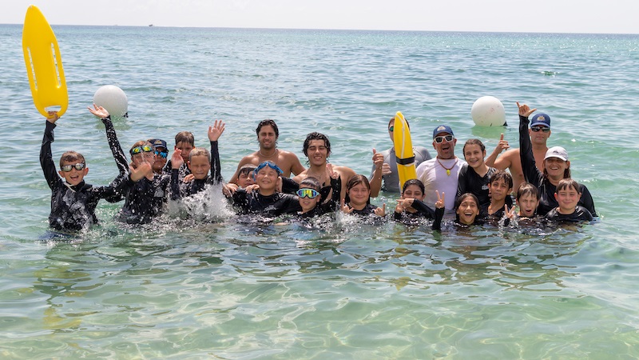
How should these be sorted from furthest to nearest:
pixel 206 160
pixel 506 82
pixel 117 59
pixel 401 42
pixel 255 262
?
1. pixel 401 42
2. pixel 117 59
3. pixel 506 82
4. pixel 206 160
5. pixel 255 262

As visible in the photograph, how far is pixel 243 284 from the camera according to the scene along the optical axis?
19.6ft

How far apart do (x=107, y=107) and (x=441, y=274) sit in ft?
39.9

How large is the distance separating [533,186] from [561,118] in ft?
28.7

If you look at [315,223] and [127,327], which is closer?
[127,327]

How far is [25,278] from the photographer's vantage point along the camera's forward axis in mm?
6156

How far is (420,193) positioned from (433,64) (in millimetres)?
26367

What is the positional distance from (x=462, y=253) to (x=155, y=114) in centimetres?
1189

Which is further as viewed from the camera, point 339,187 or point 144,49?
point 144,49

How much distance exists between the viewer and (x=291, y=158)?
8.98 m

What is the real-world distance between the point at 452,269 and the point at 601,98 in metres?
14.1

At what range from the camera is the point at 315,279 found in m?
6.07

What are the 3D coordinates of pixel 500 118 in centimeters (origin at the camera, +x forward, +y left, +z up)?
(1468, -411, 139)

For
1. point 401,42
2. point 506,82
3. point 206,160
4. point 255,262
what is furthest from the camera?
point 401,42

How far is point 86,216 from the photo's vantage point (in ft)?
23.9

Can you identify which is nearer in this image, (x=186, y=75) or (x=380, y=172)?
(x=380, y=172)

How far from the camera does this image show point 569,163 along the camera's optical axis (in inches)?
305

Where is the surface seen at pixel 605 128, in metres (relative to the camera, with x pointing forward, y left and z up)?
(14.09, -6.24, 1.12)

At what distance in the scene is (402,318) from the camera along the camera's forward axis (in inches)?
208

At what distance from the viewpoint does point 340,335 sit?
16.5ft

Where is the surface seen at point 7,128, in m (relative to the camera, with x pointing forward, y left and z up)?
(14.17, 6.84, 1.13)

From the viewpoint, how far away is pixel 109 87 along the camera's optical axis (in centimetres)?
1667

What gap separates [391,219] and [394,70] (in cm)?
2214
